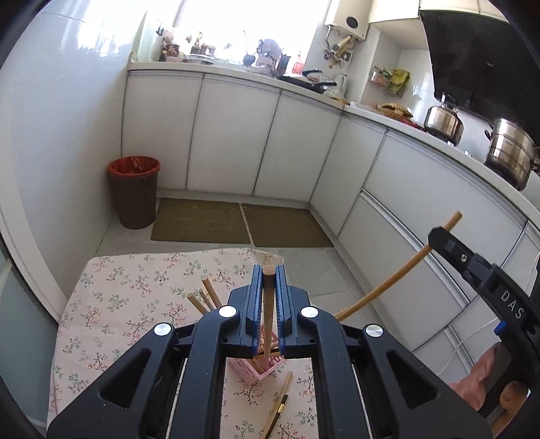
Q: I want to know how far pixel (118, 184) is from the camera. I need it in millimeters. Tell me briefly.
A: Around 691 mm.
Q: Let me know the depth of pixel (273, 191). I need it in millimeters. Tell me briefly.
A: Close to 1269 mm.
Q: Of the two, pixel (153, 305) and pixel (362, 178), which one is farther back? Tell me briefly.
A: Pixel (362, 178) lies farther out.
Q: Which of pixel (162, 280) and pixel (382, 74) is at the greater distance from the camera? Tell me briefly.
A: My answer is pixel (382, 74).
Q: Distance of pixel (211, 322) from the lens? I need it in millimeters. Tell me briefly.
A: Roughly 71 mm from the viewpoint.
